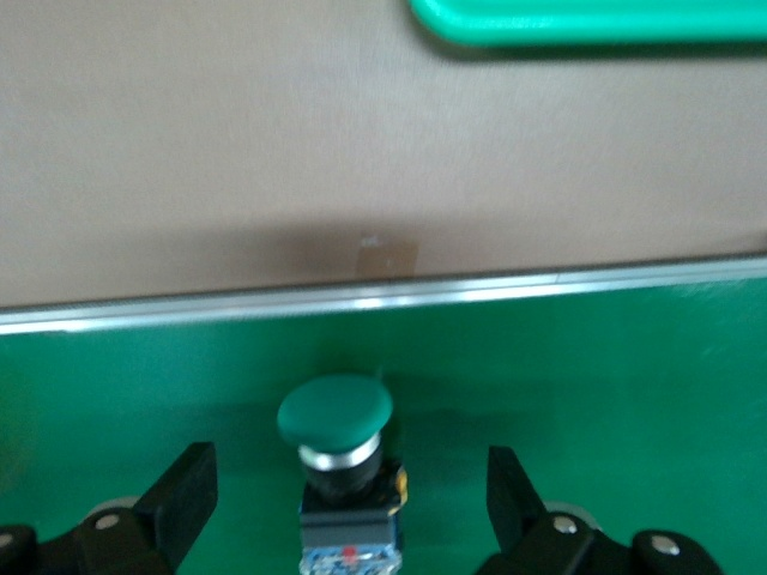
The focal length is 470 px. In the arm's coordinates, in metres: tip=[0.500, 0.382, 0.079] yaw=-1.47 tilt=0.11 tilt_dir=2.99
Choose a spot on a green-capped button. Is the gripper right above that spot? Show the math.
Green-capped button: pixel (336, 423)
Where the gripper would land: (356, 458)
Offset right in the picture: about -0.007 m
Offset up in the picture: about 0.012 m
Picture right, in the arm's axes = (cos(yaw), sin(yaw)) = (cos(-1.47), sin(-1.47)) = (0.101, -0.995)
Picture up, in the arm's axes = (-sin(yaw), cos(yaw)) = (0.995, 0.101)
Move = offset right * picture right + offset up * picture up = -0.007 * (0.101, -0.995) + 0.012 * (0.995, 0.101) = (0.011, 0.008) m
New position = tip + move = (0.500, 0.382) + (0.011, 0.008) = (0.511, 0.390) m
Distance to move = sqrt(0.011^2 + 0.008^2) = 0.014 m
Lined up (within 0.02 m)? 0.014 < 0.02, so yes
